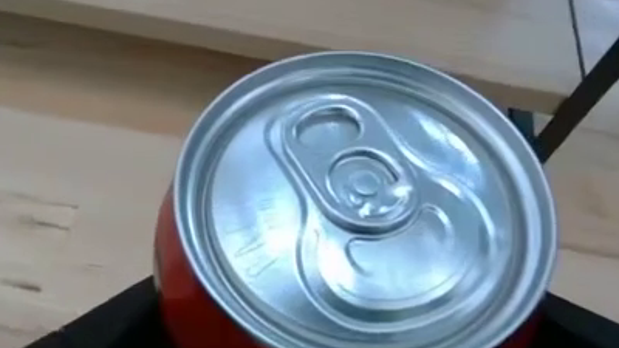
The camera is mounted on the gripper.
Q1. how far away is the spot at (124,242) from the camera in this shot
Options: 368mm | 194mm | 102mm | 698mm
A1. 194mm

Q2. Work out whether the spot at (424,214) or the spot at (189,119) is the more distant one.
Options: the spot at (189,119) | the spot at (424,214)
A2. the spot at (189,119)

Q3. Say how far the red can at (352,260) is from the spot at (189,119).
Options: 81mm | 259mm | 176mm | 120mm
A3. 176mm

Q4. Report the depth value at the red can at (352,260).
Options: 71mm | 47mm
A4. 71mm

